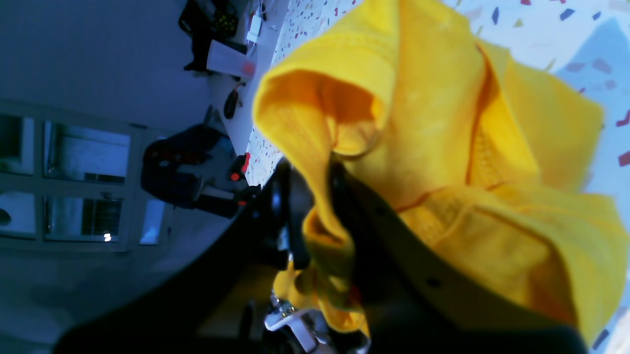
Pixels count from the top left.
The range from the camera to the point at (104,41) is 193.8 cm.
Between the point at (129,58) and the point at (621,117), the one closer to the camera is the point at (621,117).
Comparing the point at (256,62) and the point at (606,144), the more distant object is the point at (256,62).
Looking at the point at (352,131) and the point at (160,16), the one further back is the point at (160,16).
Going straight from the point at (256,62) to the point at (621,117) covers 90.5 cm.
